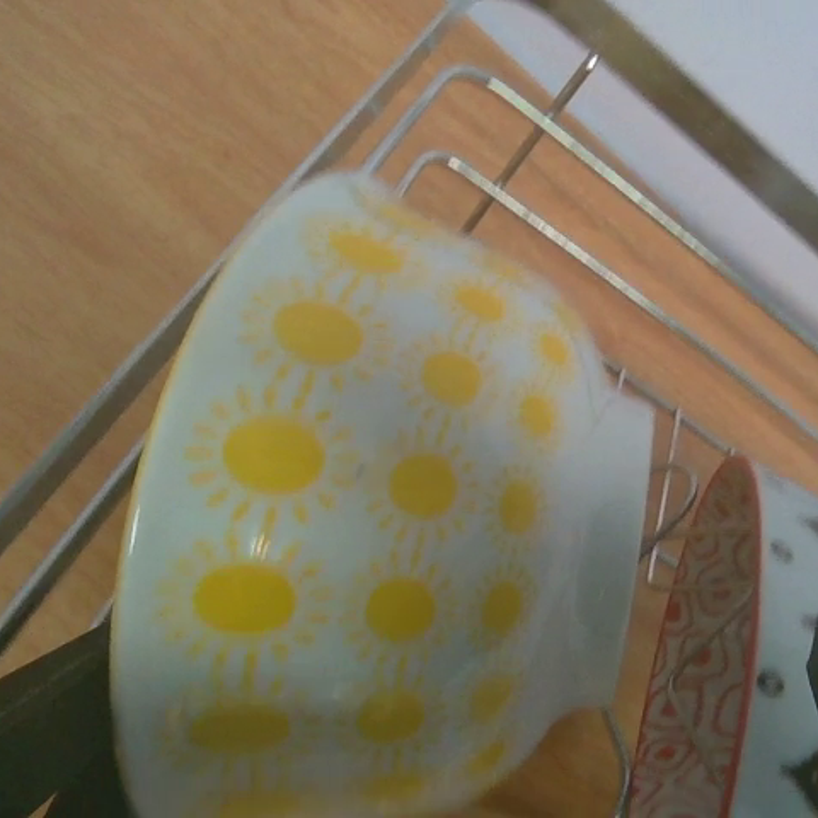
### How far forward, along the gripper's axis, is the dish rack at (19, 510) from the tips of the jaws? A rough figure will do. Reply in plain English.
The fingertips would draw even with the dish rack at (19, 510) after a forward move of 0.06 m.

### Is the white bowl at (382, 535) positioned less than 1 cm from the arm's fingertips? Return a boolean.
False

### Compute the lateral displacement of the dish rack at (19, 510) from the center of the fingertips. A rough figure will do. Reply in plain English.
Lining my fingers up with the dish rack at (19, 510) takes a sideways move of 0.12 m left.

